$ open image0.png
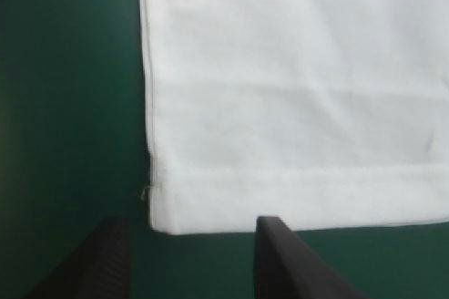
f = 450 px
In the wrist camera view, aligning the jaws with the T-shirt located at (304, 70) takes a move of 4.4cm to the right and 3.0cm up.
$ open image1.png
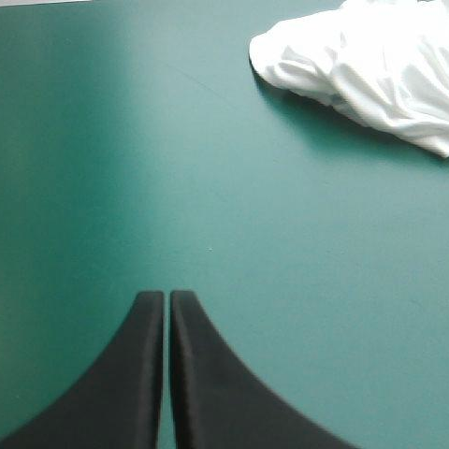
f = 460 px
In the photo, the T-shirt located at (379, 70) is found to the right of the gripper.
